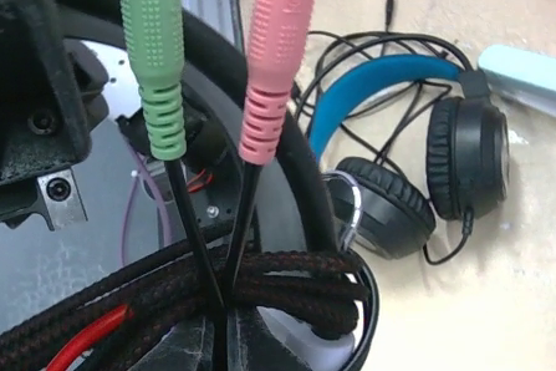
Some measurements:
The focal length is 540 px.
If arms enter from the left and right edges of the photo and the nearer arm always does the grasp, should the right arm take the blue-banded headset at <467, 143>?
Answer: Yes
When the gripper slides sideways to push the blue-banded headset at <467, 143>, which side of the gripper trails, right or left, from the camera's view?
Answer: Left
